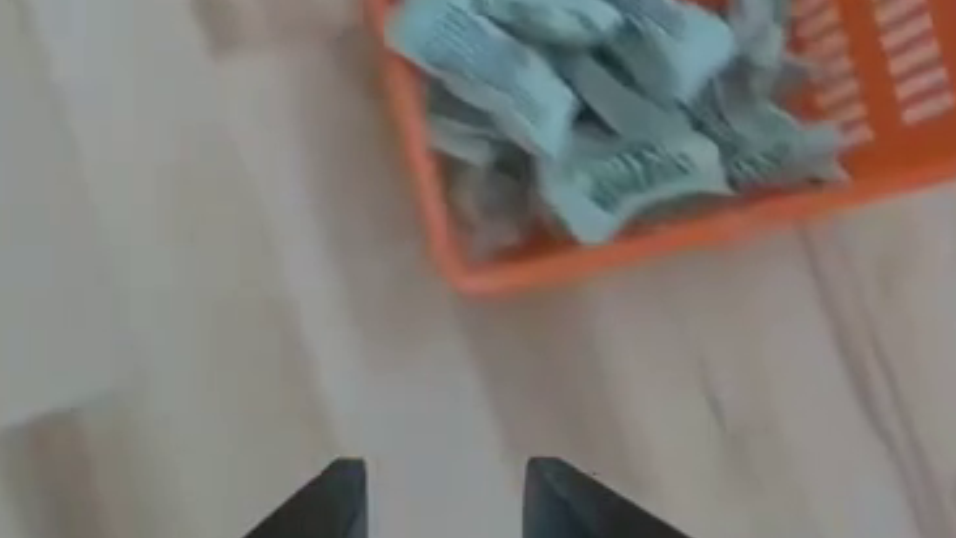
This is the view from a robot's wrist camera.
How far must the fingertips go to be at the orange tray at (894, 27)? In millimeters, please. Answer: 207 millimeters
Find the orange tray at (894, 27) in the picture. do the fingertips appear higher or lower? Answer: lower
